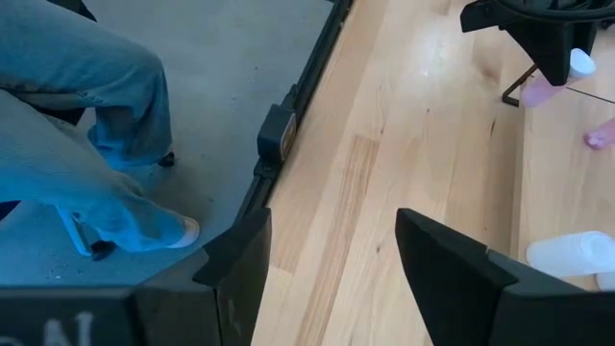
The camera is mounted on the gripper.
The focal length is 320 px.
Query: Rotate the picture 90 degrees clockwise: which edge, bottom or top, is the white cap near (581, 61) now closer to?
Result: bottom
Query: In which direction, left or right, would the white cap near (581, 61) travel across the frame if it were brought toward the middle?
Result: left
